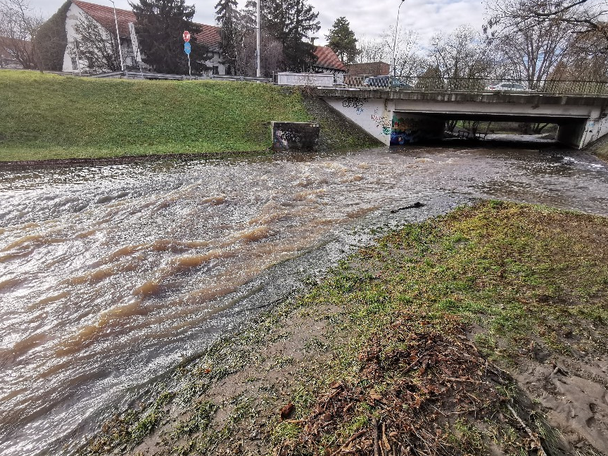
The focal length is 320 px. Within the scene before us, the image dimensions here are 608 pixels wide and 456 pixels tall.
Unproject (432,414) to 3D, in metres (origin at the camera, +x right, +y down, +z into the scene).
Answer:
(1.05, 1.52, 2.64)

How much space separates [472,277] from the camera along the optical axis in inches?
204

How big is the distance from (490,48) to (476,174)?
1184 centimetres

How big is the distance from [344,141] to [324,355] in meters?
22.3

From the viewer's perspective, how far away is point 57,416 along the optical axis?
10.6 feet

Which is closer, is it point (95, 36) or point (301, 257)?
point (301, 257)

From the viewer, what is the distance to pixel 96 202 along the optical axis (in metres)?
9.79

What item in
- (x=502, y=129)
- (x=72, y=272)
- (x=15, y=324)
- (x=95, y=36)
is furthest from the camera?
(x=502, y=129)

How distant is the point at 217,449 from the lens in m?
2.66

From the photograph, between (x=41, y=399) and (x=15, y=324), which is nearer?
(x=41, y=399)

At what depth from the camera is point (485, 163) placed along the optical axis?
19189mm

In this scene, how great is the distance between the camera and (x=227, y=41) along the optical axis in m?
44.3

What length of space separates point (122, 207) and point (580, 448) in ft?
34.2

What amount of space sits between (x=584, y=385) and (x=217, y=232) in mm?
6932

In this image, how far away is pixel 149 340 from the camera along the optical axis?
4251mm

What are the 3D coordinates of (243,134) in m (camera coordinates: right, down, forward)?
(-4.13, -6.39, 21.74)

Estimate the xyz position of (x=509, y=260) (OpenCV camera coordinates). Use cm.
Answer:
(362, 56, 570)

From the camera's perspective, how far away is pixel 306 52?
1843 inches

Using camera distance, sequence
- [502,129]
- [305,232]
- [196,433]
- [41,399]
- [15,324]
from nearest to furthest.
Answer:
[196,433] → [41,399] → [15,324] → [305,232] → [502,129]

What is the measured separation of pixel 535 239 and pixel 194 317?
6.68 m

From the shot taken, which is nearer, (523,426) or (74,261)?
(523,426)

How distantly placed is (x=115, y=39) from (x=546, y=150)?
4607 cm

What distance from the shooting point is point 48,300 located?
16.6ft
